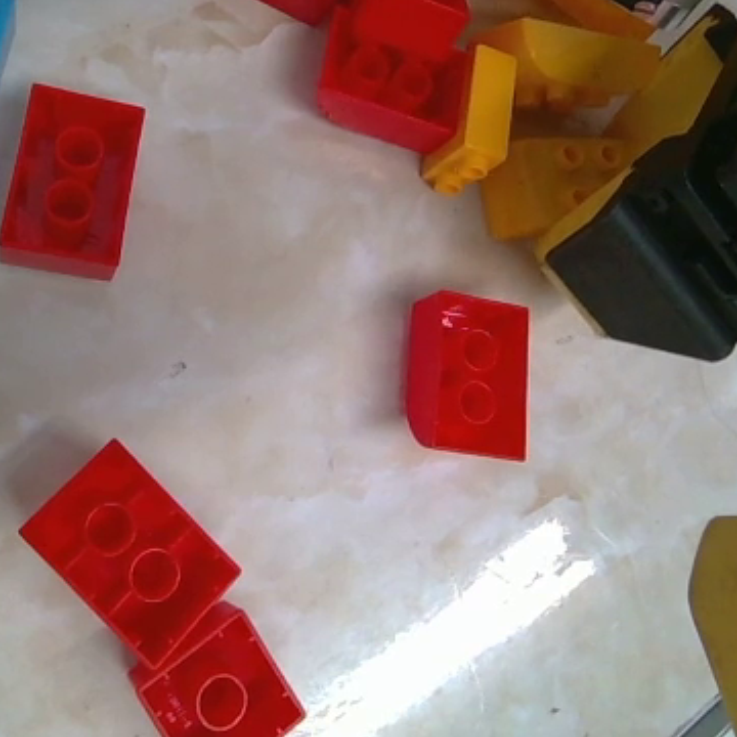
Does the extended centerline of the gripper come within 3 centimetres of the red lego at (66, 207)? No.
What is the lateral distance, with direction, from the gripper tips to the yellow lego at (475, 148)? Right by 5.7 centimetres.
How much farther forward along the approach axis is the yellow lego at (475, 148) than the fingertips? 17.4 centimetres.
For this image, determine the depth of the red lego at (66, 207). 22.2 centimetres.
